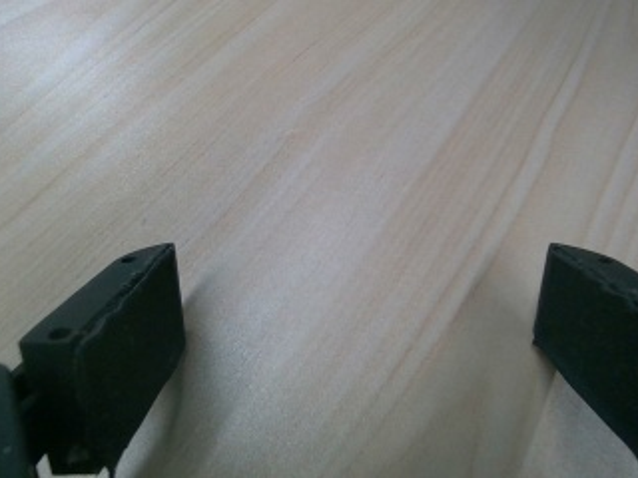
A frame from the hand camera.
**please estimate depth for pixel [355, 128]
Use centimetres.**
13.6 cm

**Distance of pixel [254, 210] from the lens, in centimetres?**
12.2 cm

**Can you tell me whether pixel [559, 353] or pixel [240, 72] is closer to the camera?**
pixel [559, 353]

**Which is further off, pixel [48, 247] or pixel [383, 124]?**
pixel [383, 124]

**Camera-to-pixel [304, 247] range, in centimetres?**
11.7 cm

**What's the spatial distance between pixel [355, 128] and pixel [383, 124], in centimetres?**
0.9 cm

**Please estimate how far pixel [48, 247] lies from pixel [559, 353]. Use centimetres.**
12.7 cm

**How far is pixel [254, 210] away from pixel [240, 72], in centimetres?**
5.6 cm

